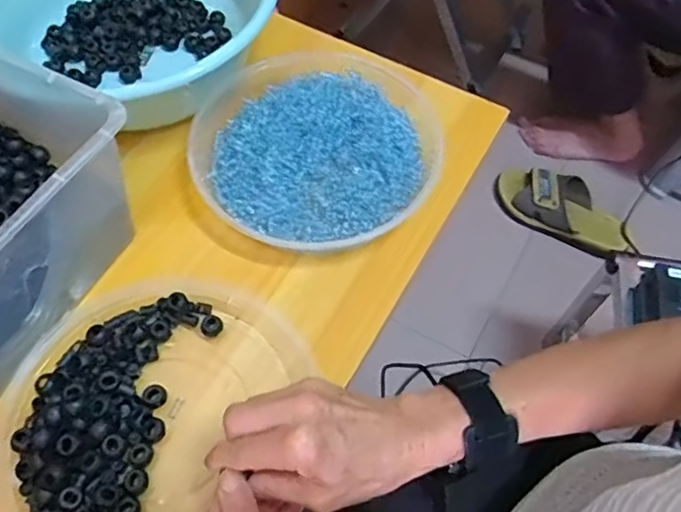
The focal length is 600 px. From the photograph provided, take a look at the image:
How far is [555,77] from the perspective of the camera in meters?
1.237

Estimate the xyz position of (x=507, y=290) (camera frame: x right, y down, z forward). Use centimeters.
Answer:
(29.5, 6.1, 105.7)

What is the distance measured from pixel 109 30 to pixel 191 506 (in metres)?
0.493

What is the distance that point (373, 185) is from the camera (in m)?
0.547

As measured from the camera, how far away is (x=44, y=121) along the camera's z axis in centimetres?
50.2

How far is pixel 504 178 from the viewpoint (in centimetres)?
112.5

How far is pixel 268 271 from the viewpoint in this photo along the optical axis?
1.728ft

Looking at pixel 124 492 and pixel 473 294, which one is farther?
pixel 473 294

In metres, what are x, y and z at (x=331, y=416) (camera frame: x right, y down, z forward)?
(-0.005, 0.092, 0.343)

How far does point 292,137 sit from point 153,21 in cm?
22.5

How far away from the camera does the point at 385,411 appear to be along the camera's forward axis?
370 mm

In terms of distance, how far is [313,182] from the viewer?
21.74 inches

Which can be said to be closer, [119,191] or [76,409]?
[76,409]

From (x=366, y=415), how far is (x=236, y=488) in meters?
0.087

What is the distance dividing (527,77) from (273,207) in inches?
36.18

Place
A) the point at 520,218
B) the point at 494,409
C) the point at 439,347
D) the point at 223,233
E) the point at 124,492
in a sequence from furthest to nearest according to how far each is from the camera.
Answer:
the point at 520,218, the point at 439,347, the point at 223,233, the point at 124,492, the point at 494,409

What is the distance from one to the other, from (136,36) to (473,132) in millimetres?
371

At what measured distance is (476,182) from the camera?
1164mm

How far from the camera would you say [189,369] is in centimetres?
47.5

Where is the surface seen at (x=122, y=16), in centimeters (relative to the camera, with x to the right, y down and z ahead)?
(-23.7, -26.0, 65.1)

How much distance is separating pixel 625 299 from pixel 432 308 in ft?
1.139

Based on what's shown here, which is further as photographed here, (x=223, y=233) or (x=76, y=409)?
(x=223, y=233)

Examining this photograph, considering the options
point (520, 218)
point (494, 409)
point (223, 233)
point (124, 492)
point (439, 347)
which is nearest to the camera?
point (494, 409)
